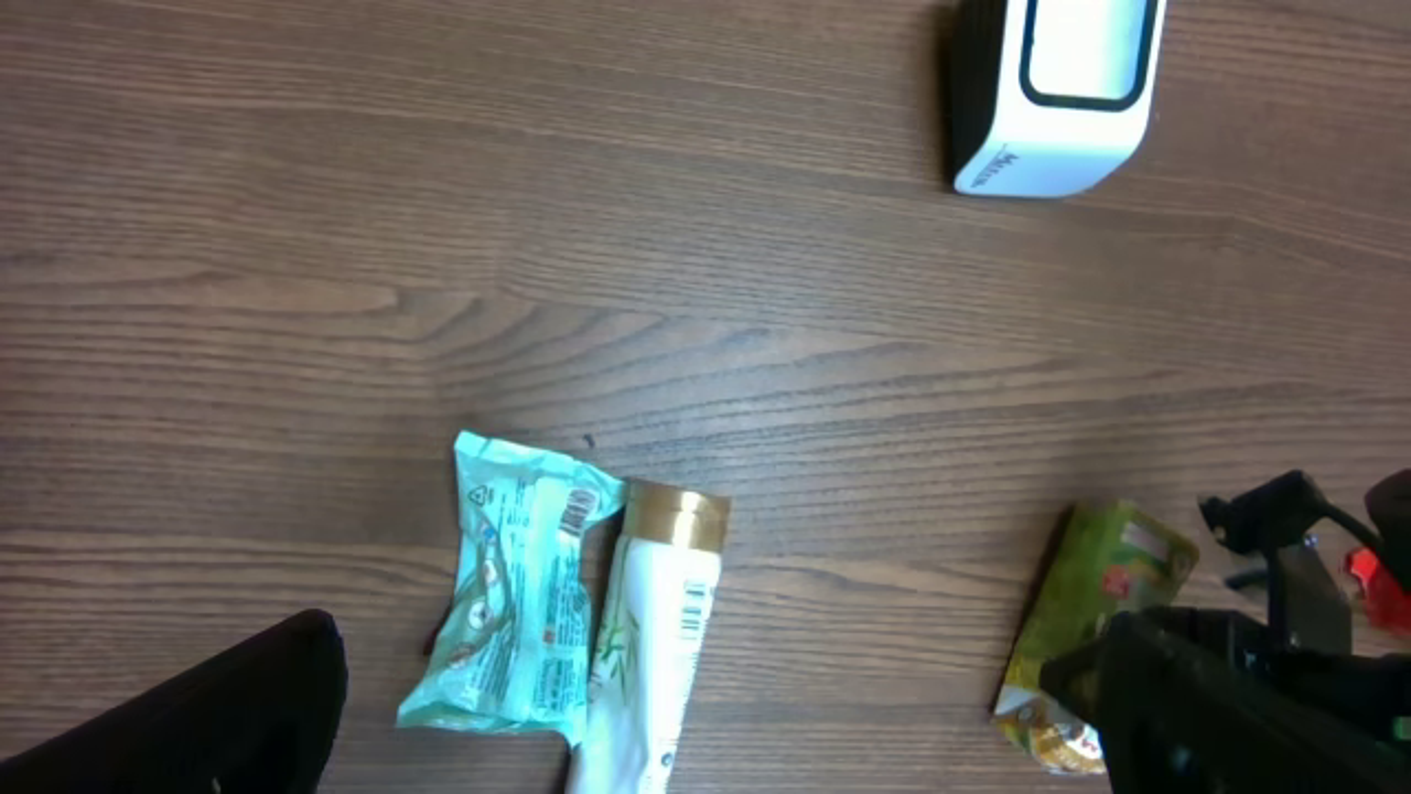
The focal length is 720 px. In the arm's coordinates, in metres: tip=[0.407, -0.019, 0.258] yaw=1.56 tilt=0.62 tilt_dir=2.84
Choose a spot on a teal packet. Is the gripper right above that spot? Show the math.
Teal packet: pixel (501, 684)
Spot straight below the gripper: (595, 539)
Gap right in the image ≈ -0.038 m
Gap up in the image ≈ -0.059 m
Image right, in the arm's axes = (cos(yaw), sin(yaw)) = (cos(1.56), sin(1.56)) = (0.011, 1.000)
Image up, in the arm's axes = (-sin(yaw), cos(yaw)) = (-1.000, 0.011)
Move = gap right · image right + gap up · image up = -0.038 · (0.011, 1.000) + (-0.059) · (-1.000, 0.011) = (0.059, -0.039) m
Goal = tip + move = (0.407, -0.019) + (0.059, -0.039) = (0.466, -0.058) m
Distance to move = √(0.059² + (-0.039)²) = 0.071 m
Lined up (within 0.02 m)? 0.071 ≥ 0.02, so no
